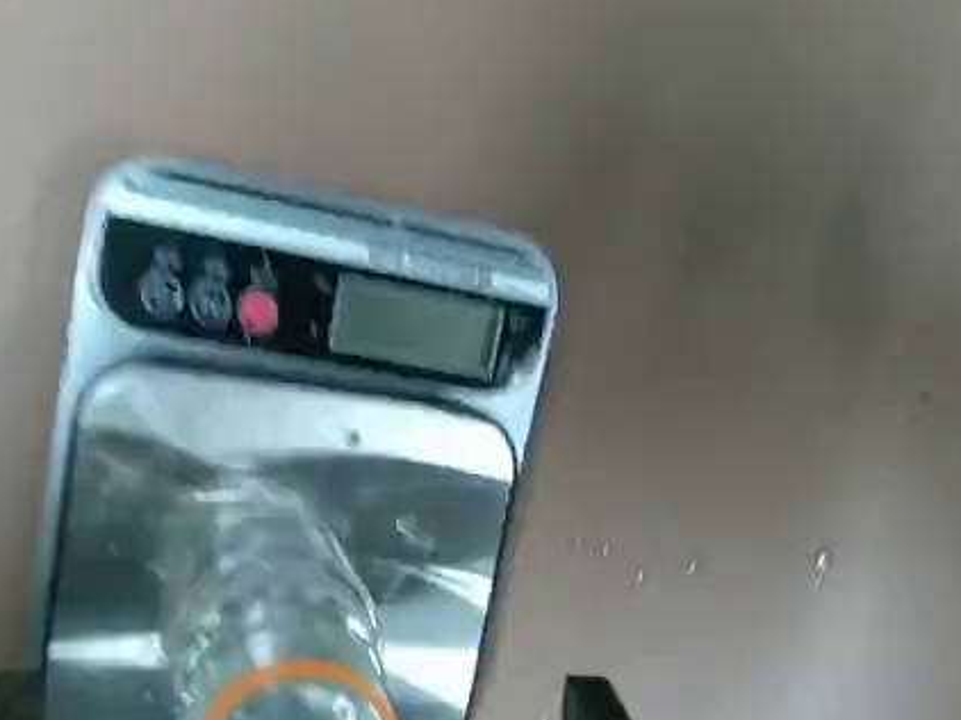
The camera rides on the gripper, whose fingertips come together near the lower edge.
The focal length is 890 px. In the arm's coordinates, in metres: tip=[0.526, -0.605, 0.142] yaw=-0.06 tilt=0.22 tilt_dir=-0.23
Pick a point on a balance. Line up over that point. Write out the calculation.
Balance: pixel (333, 347)
Where the gripper would land: (249, 509)
Offset right in the image ~ 0.027 m
Offset up in the image ~ 0.049 m
Image right, in the arm's axes = (cos(yaw), sin(yaw)) = (cos(-0.06), sin(-0.06)) = (0.998, -0.060)
Image up, in the arm's axes = (-sin(yaw), cos(yaw)) = (0.060, 0.998)
Move = offset right * image right + offset up * image up = 0.027 * (0.998, -0.060) + 0.049 * (0.060, 0.998) = (0.030, 0.047) m
Target = tip + move = (0.526, -0.605) + (0.030, 0.047) = (0.556, -0.558) m
Distance to move = sqrt(0.030**2 + 0.047**2) = 0.056 m
Lined up before moving (within 0.02 m)? 0.056 >= 0.02, so no
